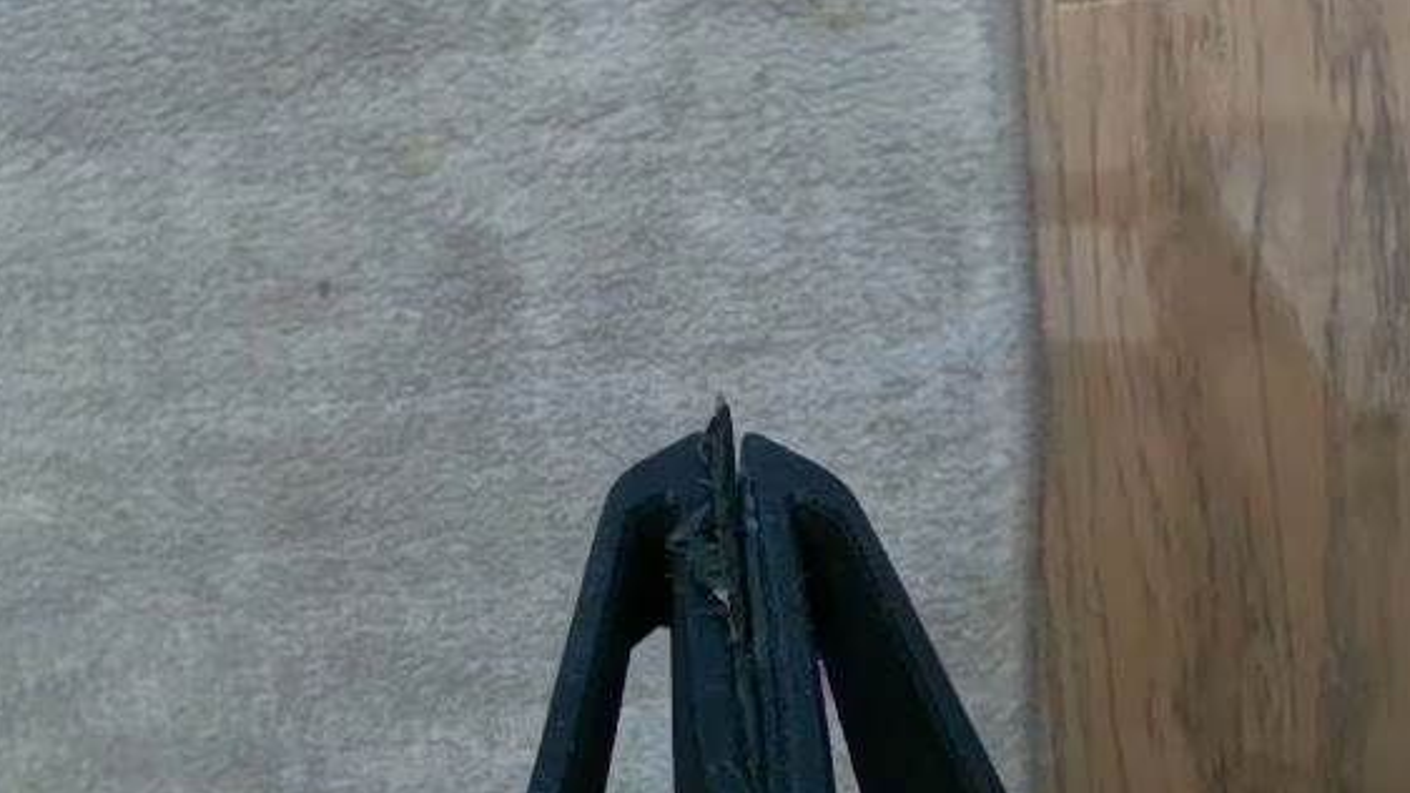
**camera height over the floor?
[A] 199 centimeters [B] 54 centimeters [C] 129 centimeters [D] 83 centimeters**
[B] 54 centimeters

